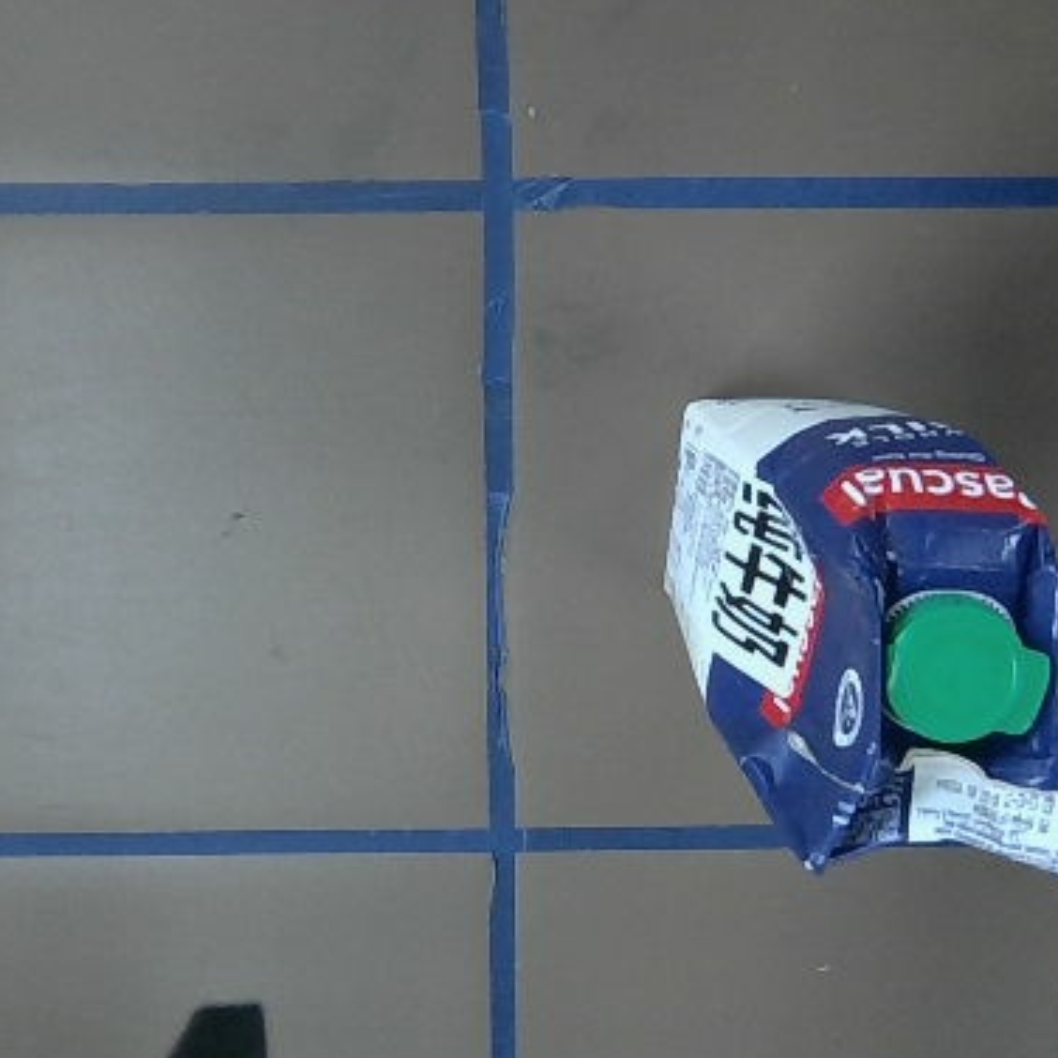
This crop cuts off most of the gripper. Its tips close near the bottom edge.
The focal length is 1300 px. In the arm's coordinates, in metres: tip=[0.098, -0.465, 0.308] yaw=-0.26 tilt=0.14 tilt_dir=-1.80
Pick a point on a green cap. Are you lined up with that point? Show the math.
Green cap: pixel (963, 682)
Where the gripper would land: (591, 515)
Offset right in the image ≈ 0.075 m
Offset up in the image ≈ 0.001 m
Image right, in the arm's axes = (cos(yaw), sin(yaw)) = (cos(-0.26), sin(-0.26)) = (0.966, -0.257)
Image up, in the arm's axes = (-sin(yaw), cos(yaw)) = (0.257, 0.966)
Move = offset right × image right + offset up × image up = 0.075 × (0.966, -0.257) + 0.001 × (0.257, 0.966) = (0.073, -0.018) m
Goal = tip + move = (0.098, -0.465) + (0.073, -0.018) = (0.171, -0.483) m
Distance to move = √(0.073² + (-0.018)²) = 0.075 m
Lined up (within 0.02 m)? 0.075 ≥ 0.02, so no
